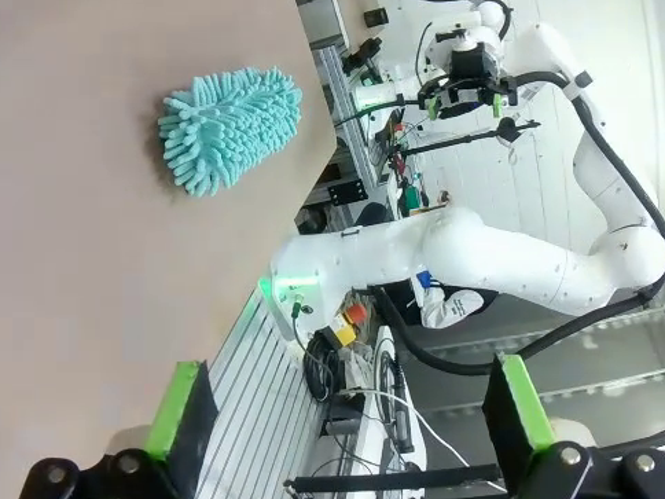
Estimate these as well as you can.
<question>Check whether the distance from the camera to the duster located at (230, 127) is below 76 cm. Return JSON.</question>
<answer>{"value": true}</answer>
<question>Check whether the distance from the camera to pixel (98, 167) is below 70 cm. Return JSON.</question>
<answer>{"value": true}</answer>
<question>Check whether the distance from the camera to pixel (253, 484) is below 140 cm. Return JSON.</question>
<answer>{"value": true}</answer>
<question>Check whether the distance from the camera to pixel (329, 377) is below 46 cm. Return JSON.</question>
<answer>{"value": false}</answer>
